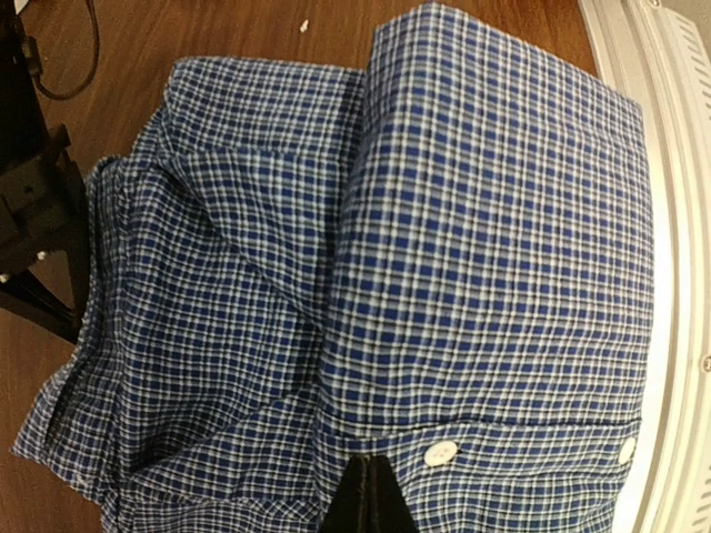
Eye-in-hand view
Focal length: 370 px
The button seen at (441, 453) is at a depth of 0.124 m.
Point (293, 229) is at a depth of 0.150 m.
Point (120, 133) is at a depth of 0.179 m.
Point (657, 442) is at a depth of 0.159 m.
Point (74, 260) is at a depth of 0.127 m.
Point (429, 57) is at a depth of 0.114 m.
